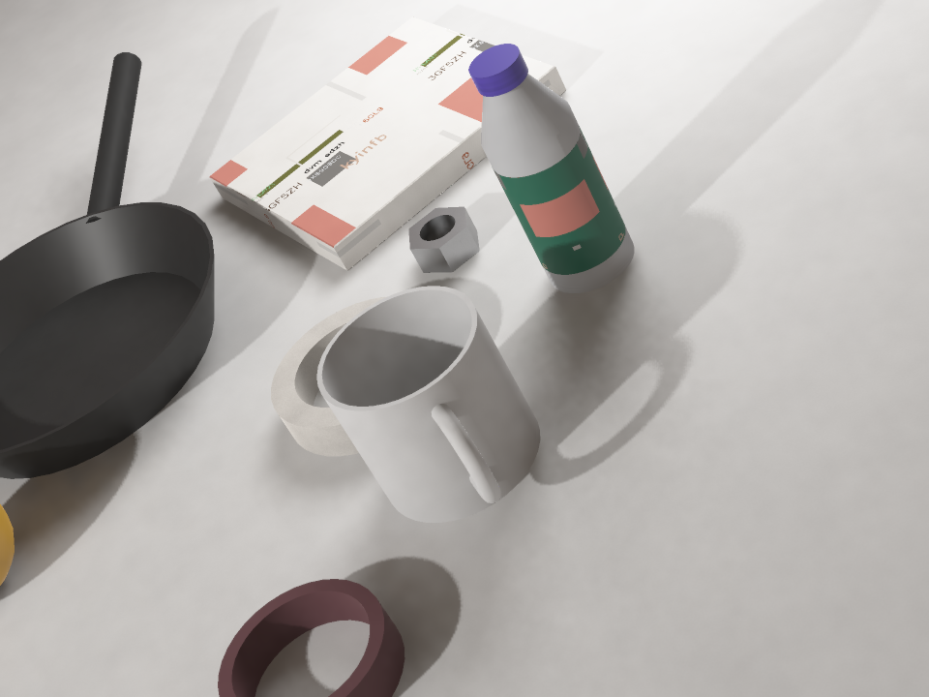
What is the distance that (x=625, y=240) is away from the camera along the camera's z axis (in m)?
1.04

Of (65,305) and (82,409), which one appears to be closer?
(82,409)

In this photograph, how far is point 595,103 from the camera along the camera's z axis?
46.85 inches

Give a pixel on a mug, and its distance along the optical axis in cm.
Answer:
(436, 418), 89.3 cm

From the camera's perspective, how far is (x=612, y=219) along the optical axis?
1030mm

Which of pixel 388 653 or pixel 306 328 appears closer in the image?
pixel 388 653

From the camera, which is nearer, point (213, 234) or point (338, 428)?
point (338, 428)

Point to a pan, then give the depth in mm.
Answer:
(101,313), 1246 mm

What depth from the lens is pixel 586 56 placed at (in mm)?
1238

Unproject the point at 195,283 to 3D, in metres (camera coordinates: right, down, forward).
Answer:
(-0.182, -0.044, 1.221)

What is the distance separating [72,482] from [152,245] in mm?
206

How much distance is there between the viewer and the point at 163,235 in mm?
1242

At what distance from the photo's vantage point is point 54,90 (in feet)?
5.13

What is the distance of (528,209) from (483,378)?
13.6 cm

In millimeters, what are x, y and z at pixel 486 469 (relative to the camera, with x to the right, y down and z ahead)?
(11, 60, 886)

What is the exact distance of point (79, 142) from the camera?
1.47 metres

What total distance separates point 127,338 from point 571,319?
1.107 ft

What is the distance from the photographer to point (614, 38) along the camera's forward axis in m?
1.24

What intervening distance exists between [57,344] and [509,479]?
0.43 meters
